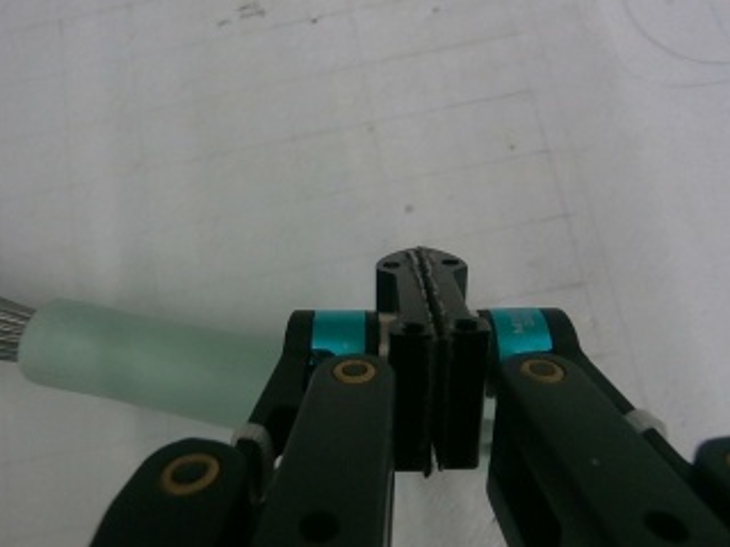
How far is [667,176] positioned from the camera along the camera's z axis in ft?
0.45

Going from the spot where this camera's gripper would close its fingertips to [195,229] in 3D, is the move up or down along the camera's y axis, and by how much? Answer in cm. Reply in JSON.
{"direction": "up", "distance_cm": 2.0}

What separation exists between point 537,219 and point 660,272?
3.5cm

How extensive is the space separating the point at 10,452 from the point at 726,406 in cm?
19.3

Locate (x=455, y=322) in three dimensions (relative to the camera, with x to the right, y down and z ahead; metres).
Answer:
(0.014, 0.008, 0.078)

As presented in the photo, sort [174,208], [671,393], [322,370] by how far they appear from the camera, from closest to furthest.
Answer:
[322,370]
[671,393]
[174,208]

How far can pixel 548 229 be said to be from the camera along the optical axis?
0.14 m

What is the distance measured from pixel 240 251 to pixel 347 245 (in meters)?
0.03

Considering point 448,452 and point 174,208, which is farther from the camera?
point 174,208

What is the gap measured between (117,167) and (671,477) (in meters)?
0.16

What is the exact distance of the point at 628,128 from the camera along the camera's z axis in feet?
0.46

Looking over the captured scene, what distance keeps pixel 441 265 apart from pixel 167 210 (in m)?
0.09

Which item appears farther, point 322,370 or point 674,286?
point 674,286

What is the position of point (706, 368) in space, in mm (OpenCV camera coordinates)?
(88, 25, 128)

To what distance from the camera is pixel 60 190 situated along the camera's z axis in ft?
0.50

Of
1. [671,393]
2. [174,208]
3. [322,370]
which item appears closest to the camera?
[322,370]

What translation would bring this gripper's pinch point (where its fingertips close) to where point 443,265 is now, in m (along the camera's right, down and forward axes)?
(0.007, -0.008, -0.016)

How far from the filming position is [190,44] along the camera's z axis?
0.16 meters

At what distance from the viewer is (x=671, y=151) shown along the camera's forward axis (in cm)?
13.9

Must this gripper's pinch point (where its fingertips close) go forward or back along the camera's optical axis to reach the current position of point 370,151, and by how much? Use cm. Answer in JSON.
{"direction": "forward", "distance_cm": 3.4}

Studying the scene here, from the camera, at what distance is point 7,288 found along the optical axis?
147 mm

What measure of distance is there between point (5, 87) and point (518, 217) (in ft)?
0.55

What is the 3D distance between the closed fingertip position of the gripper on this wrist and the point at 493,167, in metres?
0.06

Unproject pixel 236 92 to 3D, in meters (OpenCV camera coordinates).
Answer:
(-0.040, -0.056, 0.153)

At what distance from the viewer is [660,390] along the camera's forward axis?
0.13 m

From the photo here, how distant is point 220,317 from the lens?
140 millimetres
